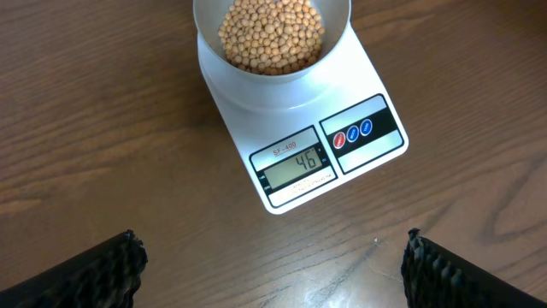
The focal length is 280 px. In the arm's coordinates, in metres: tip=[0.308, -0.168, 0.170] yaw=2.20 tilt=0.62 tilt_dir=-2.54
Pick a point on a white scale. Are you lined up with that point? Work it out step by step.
White scale: pixel (316, 128)
Where the gripper would land if lowered vertically: (271, 218)
Gap right in the picture ≈ 0.042 m
Gap up in the picture ≈ 0.083 m
Picture right, in the arm's axes = (cos(yaw), sin(yaw)) = (cos(2.20), sin(2.20)) = (-0.589, 0.808)
Picture up, in the arm's axes = (-sin(yaw), cos(yaw)) = (-0.808, -0.589)
Move = gap right × picture right + gap up × picture up = 0.042 × (-0.589, 0.808) + 0.083 × (-0.808, -0.589) = (-0.092, -0.015) m
Target = tip + move = (0.308, -0.168) + (-0.092, -0.015) = (0.216, -0.183) m
Distance to move = √((-0.092)² + (-0.015)²) = 0.093 m
Lined up (within 0.02 m)? 0.093 ≥ 0.02, so no
